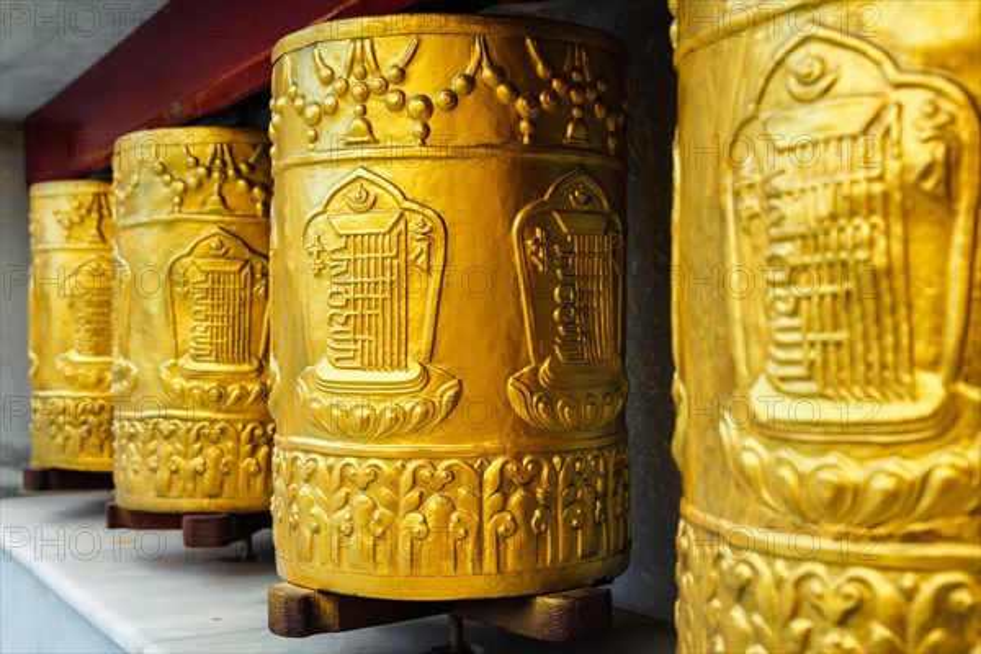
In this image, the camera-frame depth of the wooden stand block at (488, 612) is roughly 1.6 metres.
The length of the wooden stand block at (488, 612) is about 0.3 metres.
